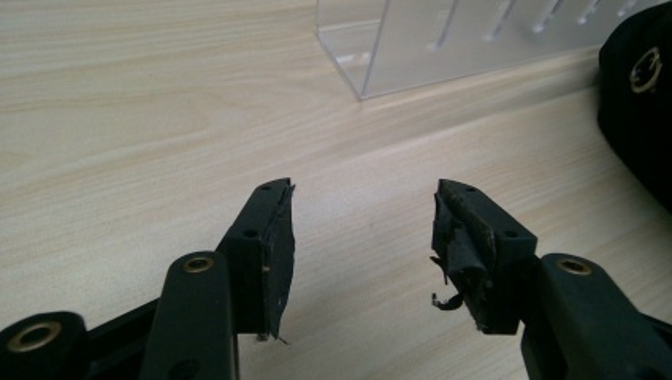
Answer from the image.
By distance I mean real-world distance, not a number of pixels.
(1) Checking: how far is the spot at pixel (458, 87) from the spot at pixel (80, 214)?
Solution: approximately 208mm
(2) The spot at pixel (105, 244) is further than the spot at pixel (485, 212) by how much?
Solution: approximately 50mm
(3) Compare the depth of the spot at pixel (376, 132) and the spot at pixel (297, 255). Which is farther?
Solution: the spot at pixel (376, 132)
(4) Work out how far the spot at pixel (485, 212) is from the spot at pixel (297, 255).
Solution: approximately 81mm
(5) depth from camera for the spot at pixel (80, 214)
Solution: approximately 138mm
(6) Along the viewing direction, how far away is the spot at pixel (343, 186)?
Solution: approximately 162mm
